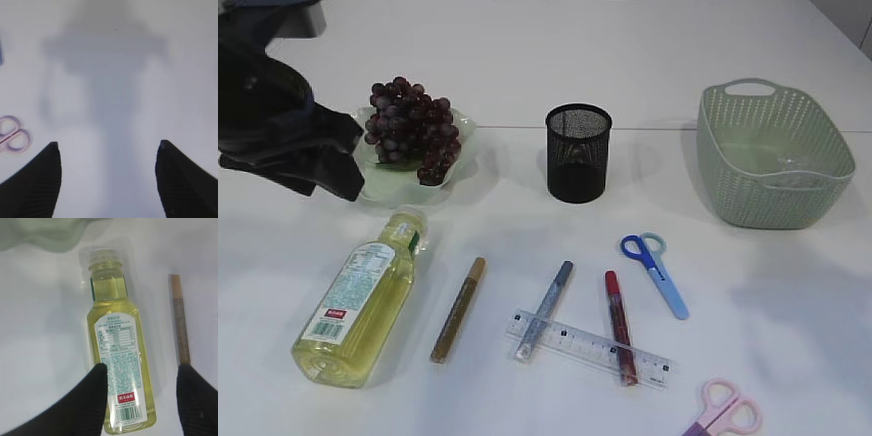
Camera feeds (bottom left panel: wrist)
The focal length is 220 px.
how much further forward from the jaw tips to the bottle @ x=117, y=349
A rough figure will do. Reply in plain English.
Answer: Projected onto the approach axis, the distance from the fingertips to the bottle @ x=117, y=349 comes to 4 in.
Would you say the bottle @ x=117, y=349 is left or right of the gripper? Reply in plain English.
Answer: To reach the bottle @ x=117, y=349, the hand has to go left.
